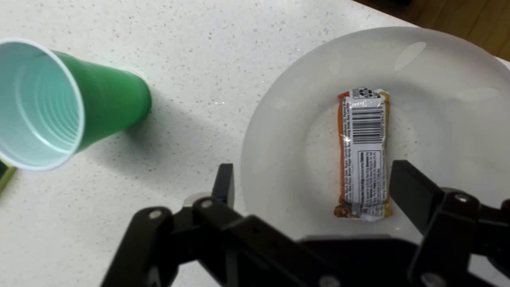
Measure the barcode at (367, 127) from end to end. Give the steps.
Actual size ≈ 3.2 cm
Opposite edges: (367, 107), (368, 143)
Size in the image = √((368 - 367)² + (143 - 107)²) = 36 px
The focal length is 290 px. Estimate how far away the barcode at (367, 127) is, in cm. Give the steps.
Distance from the camera = focal length × actual size / size in the image = 290 × 3.2 / 36 = 25.8 cm
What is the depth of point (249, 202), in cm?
25.5
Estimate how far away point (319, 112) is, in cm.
28.4
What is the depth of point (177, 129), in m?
0.314
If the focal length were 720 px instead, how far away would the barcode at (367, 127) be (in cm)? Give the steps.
Distance from the camera = focal length × actual size / size in the image = 720 × 3.2 / 36 = 64.0 cm
